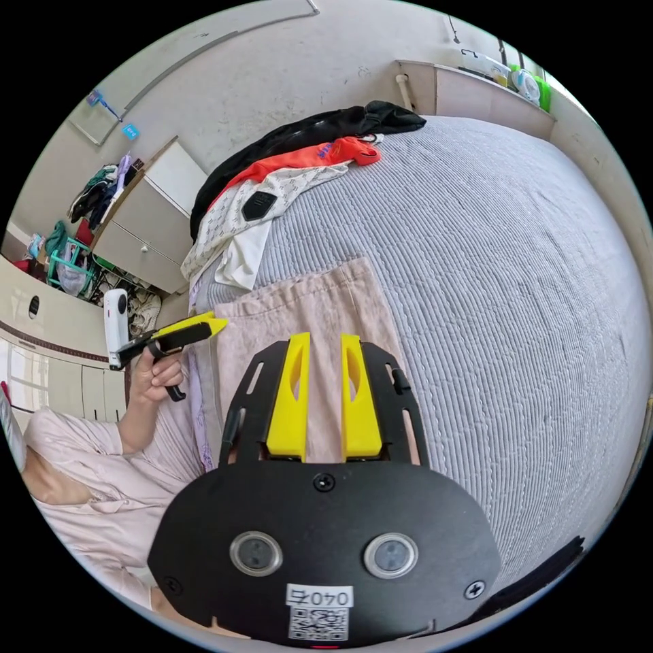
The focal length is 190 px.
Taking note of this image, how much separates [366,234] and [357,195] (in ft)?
0.35

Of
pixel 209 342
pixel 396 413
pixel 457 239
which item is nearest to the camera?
pixel 396 413

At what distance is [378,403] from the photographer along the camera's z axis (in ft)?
0.24

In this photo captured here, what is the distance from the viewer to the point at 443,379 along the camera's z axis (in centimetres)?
20.0

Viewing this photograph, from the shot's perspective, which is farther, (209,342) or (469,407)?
(209,342)

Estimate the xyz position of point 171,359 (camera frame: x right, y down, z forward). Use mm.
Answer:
(-239, 41, 233)

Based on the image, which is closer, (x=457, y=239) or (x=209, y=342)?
(x=457, y=239)

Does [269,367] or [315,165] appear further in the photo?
[315,165]

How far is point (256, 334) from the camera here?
26.7 centimetres

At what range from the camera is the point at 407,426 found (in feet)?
0.21

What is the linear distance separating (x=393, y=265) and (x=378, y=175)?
0.24m

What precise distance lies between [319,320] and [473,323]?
0.679 feet

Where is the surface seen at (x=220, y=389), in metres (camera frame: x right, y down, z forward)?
(-0.155, 0.082, 0.245)

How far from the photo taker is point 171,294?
119.0cm

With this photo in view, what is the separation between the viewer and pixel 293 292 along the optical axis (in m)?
0.27

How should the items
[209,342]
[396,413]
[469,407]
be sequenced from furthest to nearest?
[209,342], [469,407], [396,413]

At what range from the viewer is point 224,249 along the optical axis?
0.32m

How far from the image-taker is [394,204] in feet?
0.92

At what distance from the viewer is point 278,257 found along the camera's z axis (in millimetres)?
293

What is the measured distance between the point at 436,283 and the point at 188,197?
1050 mm

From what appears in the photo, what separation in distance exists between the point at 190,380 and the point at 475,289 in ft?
1.64

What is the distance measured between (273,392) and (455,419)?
222 mm

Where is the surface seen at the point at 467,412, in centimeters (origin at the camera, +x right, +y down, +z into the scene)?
(17.1, 9.7, 18.3)
